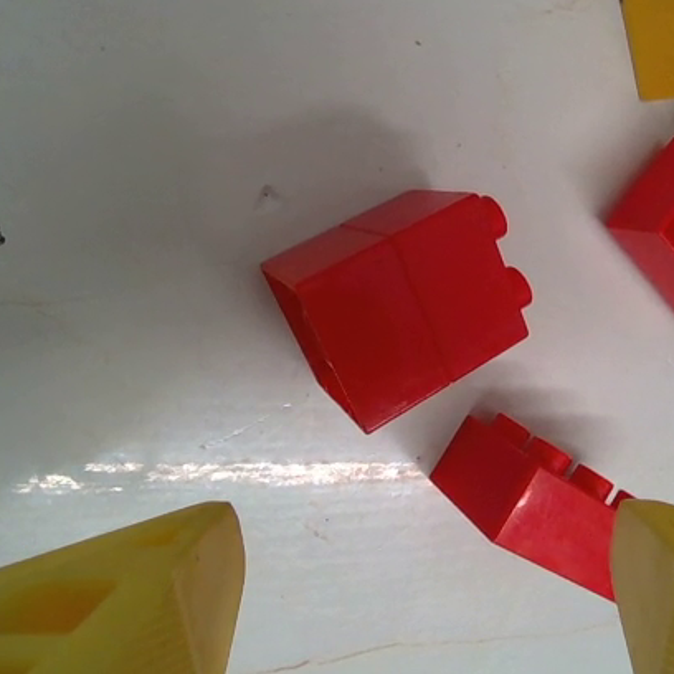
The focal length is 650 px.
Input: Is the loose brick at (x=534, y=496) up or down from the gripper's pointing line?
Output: down
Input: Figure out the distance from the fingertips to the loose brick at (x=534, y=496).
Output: 5.0 centimetres
